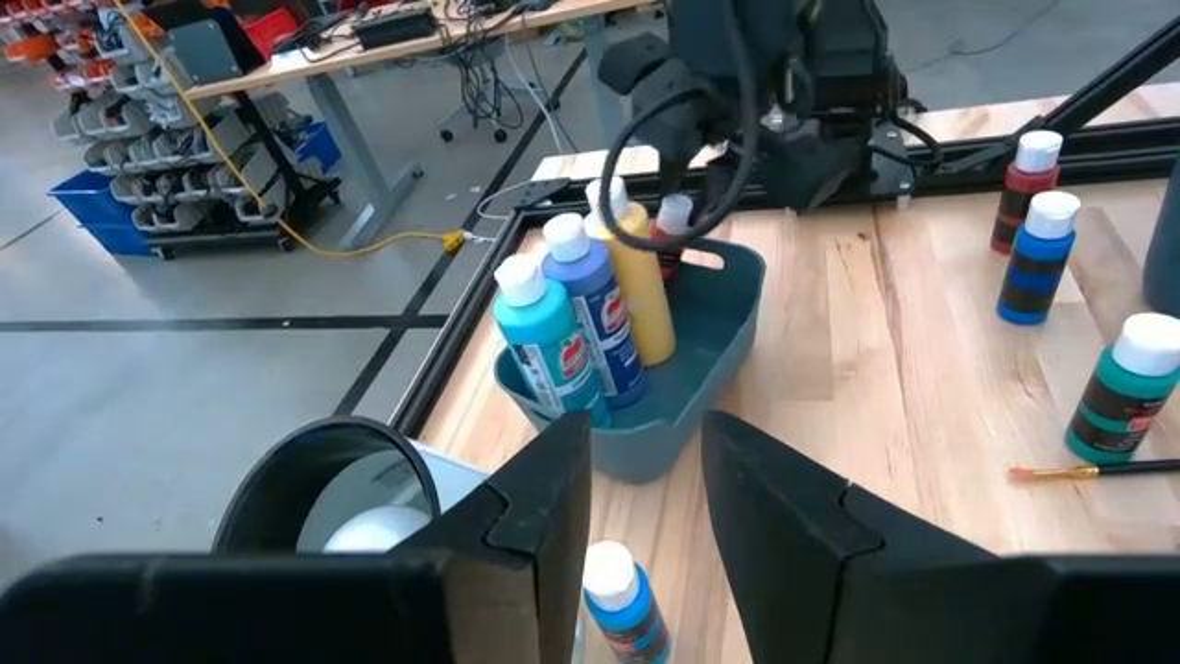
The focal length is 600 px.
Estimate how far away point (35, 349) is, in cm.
268.0
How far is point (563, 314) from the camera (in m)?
0.392
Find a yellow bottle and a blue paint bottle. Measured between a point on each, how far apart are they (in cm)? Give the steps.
Yellow bottle: pixel (637, 264), depth ≈ 43.5 cm
Blue paint bottle: pixel (1046, 233), depth ≈ 40.3 cm
Offset across the image ≈ 27.9 cm
Depth offset = 43.5 − 40.3 = 3.2 cm
Total distance = √(offset across the image² + depth offset²) = √(27.9² + 3.2²) = 28.1 cm
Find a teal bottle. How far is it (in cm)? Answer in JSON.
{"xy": [1136, 375], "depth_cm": 31.9}
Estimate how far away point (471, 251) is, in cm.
242.8
